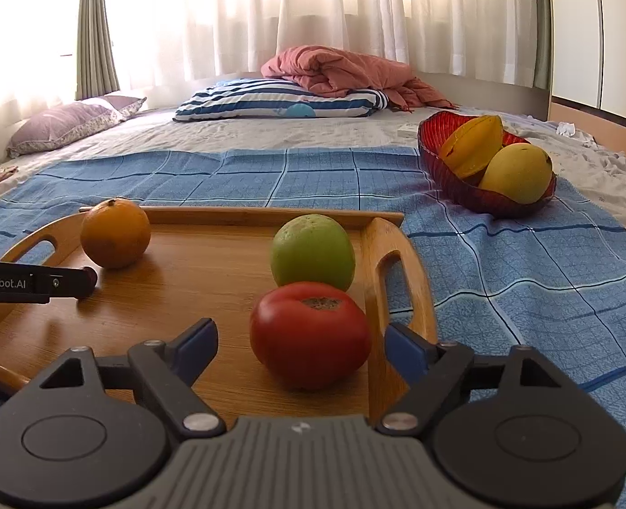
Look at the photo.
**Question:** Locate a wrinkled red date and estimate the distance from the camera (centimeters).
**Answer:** Not in frame

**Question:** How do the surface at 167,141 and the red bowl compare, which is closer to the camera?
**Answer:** red bowl

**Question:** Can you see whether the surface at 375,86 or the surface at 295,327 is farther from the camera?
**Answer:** surface at 375,86

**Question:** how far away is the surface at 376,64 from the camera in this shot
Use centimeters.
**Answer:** 108.5

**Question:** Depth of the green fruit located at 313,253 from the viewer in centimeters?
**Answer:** 21.3

